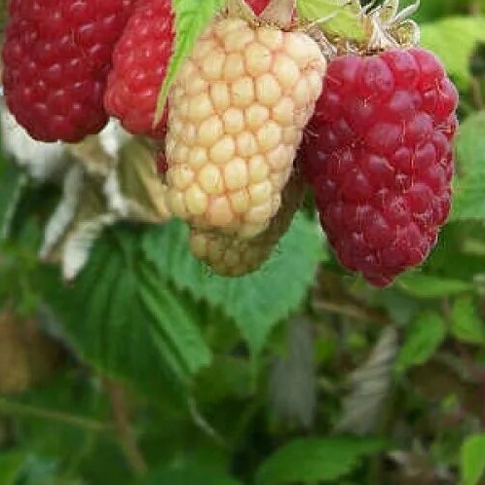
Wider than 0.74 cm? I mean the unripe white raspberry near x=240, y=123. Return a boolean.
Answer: True
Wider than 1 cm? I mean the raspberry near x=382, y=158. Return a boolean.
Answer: True
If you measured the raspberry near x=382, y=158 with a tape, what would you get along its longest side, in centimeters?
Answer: 3.2
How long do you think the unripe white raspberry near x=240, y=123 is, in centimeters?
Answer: 2.7
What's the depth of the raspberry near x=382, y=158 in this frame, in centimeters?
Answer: 30.0
